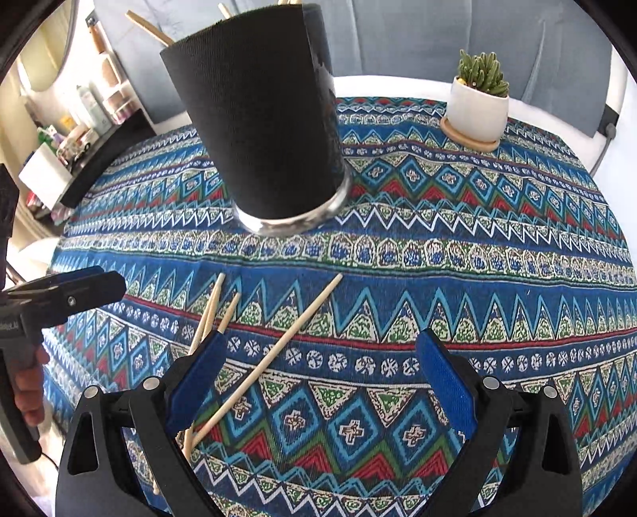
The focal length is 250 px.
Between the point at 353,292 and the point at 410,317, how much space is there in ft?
0.14

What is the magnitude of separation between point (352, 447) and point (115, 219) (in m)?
0.41

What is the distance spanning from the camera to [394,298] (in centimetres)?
15.6

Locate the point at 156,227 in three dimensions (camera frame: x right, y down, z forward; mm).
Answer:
(-187, -43, 239)

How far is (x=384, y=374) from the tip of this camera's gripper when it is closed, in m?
0.05

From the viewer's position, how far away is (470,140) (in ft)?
0.72

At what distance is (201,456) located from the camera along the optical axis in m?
0.12

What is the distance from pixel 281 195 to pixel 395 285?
102mm

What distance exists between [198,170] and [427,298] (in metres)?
0.30

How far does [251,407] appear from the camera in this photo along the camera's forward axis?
13.3 centimetres

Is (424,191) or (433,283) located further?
(424,191)

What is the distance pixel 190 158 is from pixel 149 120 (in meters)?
0.43

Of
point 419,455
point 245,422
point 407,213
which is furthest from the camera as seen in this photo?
point 407,213

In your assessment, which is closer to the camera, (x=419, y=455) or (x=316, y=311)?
(x=419, y=455)

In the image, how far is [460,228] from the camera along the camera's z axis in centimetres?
17.2

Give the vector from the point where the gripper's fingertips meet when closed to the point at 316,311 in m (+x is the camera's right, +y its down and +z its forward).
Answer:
(-0.002, -0.006, 0.031)

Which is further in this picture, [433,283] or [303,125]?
[433,283]

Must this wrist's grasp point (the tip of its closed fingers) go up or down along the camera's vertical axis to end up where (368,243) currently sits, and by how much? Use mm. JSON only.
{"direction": "up", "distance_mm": 52}

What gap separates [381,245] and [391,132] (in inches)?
6.58

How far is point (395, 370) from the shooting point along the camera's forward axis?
132mm

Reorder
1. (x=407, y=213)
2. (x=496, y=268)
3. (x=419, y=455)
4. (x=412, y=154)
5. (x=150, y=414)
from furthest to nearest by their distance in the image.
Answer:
(x=412, y=154) > (x=407, y=213) > (x=496, y=268) > (x=419, y=455) > (x=150, y=414)

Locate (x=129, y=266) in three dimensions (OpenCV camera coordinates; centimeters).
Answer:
(-21.0, 0.2, 21.6)

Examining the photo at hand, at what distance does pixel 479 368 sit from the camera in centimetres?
12.1

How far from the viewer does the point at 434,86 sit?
1.090 feet

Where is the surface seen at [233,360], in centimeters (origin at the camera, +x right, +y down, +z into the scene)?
(-5.7, 6.5, 15.1)

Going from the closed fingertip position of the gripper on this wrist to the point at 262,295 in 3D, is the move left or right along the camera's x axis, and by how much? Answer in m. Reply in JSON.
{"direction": "left", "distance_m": 0.041}

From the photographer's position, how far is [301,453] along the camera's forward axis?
4.51 inches
